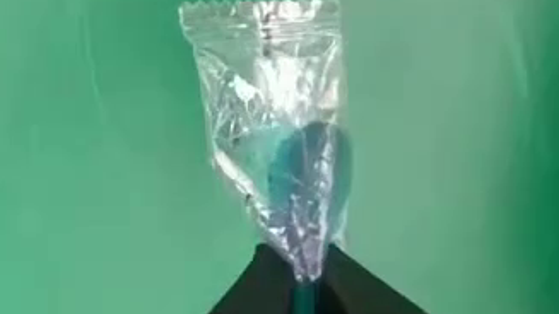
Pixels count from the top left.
Question: Which is farther out, the surface at (23,33) or the surface at (272,260)?
Answer: the surface at (23,33)

Question: Would the surface at (132,106) be more than 0.07 meters from the camera in this shot? (Y/N)
Answer: Y

Question: distance from camera to the surface at (137,11)?
Answer: 0.141 meters

Question: How much distance separates the camera from the surface at (81,162)?
Answer: 0.153 meters

Question: How far away from the viewer does the surface at (132,137) sit?
Answer: 0.152 meters

